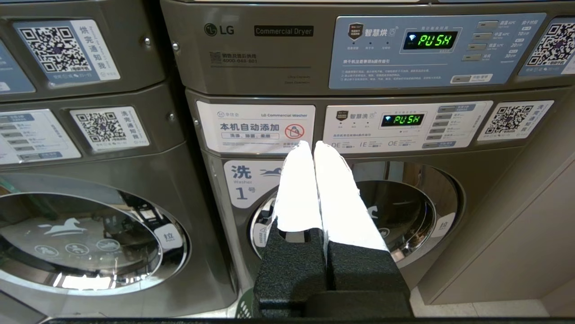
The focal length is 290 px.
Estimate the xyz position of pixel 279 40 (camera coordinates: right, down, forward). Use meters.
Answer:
(-0.011, -0.161, 0.385)

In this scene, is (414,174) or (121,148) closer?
(121,148)

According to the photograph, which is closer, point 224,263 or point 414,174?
point 414,174

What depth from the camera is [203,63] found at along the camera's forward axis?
0.412 meters

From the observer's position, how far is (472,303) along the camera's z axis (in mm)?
1185

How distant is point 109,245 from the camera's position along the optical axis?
2.450ft

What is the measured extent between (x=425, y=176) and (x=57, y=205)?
0.787 m

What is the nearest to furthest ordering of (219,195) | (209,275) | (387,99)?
(387,99), (219,195), (209,275)

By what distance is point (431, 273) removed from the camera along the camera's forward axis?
1064mm

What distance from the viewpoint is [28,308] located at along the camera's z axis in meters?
1.046

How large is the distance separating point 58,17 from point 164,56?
0.131 meters

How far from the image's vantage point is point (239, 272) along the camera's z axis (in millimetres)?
924

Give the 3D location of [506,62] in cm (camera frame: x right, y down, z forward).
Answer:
(32.5, -14.8, 43.1)

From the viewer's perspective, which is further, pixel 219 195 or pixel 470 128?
pixel 219 195

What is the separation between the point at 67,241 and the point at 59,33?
0.547 metres

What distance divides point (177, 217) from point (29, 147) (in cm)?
30.9

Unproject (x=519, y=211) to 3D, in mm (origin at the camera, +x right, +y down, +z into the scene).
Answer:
(591, 122, 739)

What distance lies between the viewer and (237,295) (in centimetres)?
113.3

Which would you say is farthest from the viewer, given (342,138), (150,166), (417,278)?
(417,278)

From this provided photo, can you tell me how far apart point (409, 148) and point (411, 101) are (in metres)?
0.107

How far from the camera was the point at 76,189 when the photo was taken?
1.932 ft

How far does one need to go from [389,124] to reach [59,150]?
0.568m

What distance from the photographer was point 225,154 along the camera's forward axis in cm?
53.9
